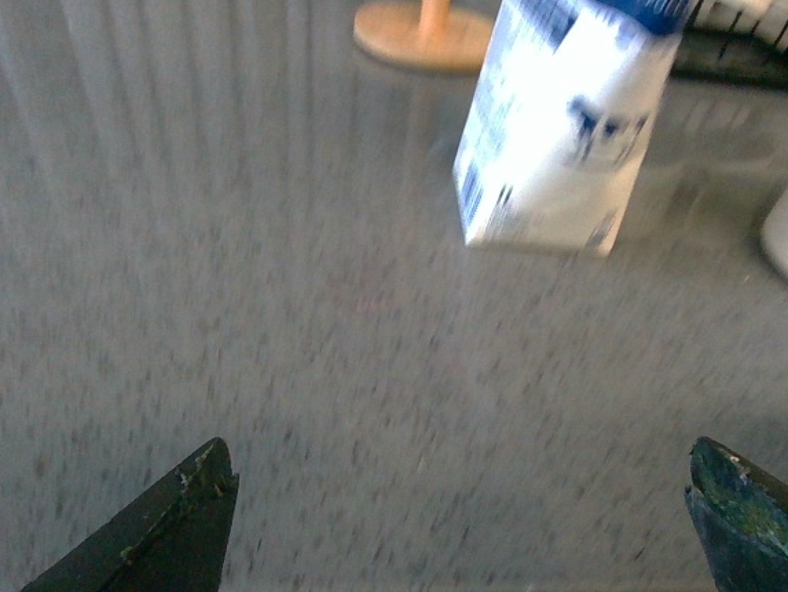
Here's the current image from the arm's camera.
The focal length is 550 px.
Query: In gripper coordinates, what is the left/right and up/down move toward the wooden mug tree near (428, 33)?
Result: 1.2 centimetres right, 5.6 centimetres up.
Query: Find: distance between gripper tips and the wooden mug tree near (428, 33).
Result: Approx. 42.8 centimetres.
